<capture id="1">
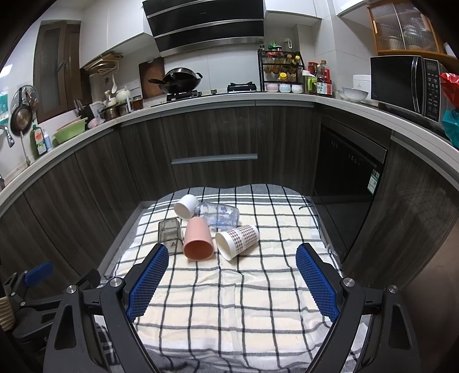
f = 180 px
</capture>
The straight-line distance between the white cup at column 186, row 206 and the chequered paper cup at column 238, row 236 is 0.20 m.
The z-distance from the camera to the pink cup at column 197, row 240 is 0.38 m.
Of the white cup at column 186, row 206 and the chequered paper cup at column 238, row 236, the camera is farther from the white cup.
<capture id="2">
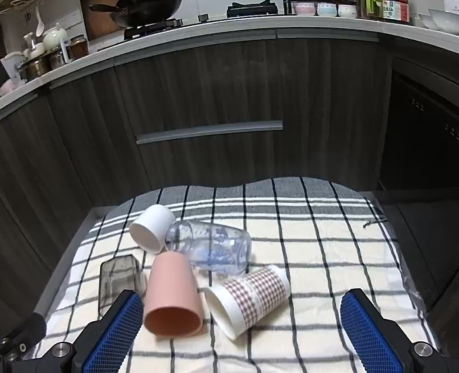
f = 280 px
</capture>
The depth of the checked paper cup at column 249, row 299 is 0.29 m.
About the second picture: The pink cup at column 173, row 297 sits 0.30 m from the camera.
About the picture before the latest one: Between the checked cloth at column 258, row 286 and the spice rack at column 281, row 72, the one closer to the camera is the checked cloth.
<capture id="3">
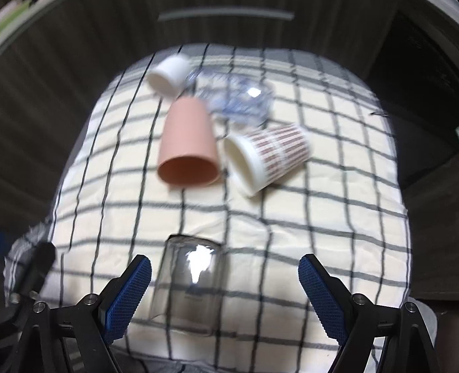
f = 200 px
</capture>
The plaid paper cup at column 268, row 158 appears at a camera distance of 0.21 m.
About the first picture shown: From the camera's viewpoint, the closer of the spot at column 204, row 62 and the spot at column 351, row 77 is the spot at column 351, row 77.
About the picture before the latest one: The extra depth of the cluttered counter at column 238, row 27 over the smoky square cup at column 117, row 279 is 0.39 m.
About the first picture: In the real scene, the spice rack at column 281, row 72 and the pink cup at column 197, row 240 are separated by 1.38 m, point to point.
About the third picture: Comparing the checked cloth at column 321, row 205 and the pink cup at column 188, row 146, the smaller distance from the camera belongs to the pink cup.
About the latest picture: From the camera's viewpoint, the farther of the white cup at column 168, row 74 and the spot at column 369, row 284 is the white cup at column 168, row 74.
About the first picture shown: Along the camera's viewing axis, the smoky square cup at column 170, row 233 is 0.50 m out.
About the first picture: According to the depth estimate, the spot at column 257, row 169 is 1.16 m from the camera.
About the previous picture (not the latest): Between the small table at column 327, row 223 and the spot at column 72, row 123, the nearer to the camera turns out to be the small table at column 327, row 223.
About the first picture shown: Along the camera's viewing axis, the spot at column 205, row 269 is 0.40 m out.
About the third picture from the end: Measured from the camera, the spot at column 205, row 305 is 0.31 m away.
